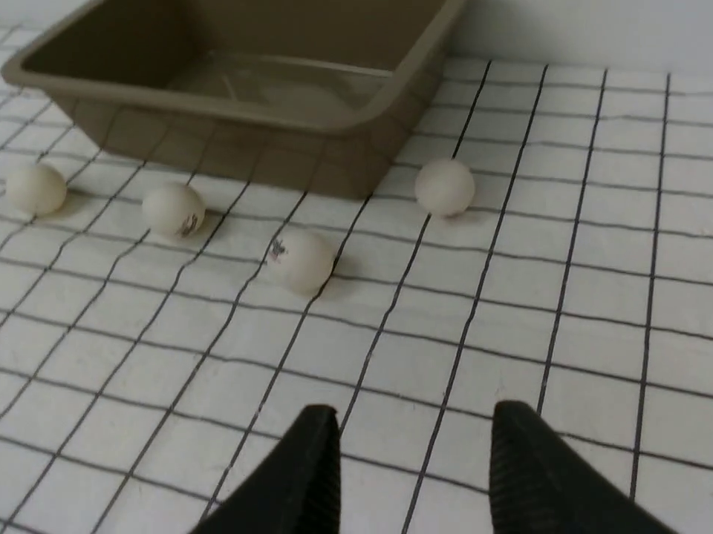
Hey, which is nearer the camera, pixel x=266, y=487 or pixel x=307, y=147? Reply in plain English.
In this photo, of pixel x=266, y=487 and pixel x=307, y=147, the one closer to the camera is pixel x=266, y=487.
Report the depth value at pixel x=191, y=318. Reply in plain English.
By my estimate, pixel x=191, y=318 is 41.9 cm from the camera.
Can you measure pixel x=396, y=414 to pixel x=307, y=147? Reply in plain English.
The vector from pixel x=396, y=414 to pixel x=307, y=147 has a length of 18.5 cm.
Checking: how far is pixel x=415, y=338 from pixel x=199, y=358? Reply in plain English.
The straight-line distance between pixel x=415, y=338 and pixel x=199, y=358 is 12.6 cm.
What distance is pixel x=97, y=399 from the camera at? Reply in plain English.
The estimated depth of pixel x=97, y=399 from the camera is 38.7 cm.
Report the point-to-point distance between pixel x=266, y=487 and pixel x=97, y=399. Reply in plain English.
Pixel x=266, y=487 and pixel x=97, y=399 are 33.2 cm apart.
